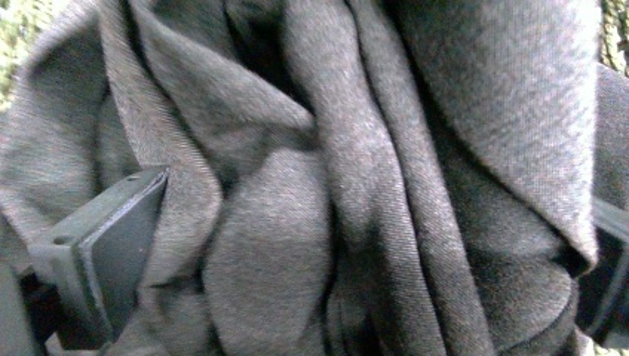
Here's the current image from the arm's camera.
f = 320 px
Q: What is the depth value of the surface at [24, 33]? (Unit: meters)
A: I'd say 0.141 m.
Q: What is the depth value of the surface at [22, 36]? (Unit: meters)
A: I'd say 0.140 m.
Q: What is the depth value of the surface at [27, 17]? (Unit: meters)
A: I'd say 0.143 m.
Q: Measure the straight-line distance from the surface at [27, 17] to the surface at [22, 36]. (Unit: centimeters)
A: It comes to 1.1 cm.
